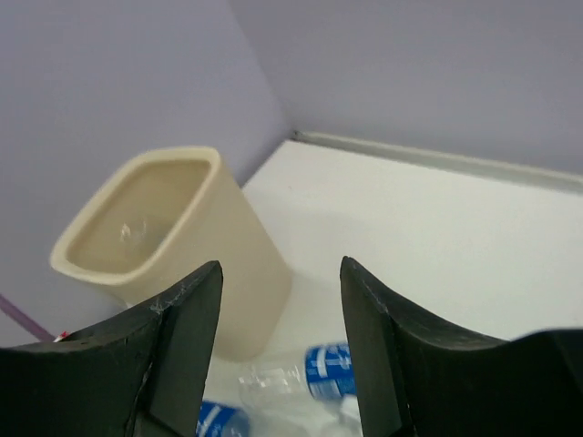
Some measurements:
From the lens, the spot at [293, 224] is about 68.9 centimeters away.
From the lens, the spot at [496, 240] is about 50.9 centimeters away.
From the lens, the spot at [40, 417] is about 4.9 centimeters away.
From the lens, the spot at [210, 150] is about 44.8 centimeters away.
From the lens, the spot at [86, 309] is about 69.3 centimeters away.
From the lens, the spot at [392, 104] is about 65.2 centimeters away.
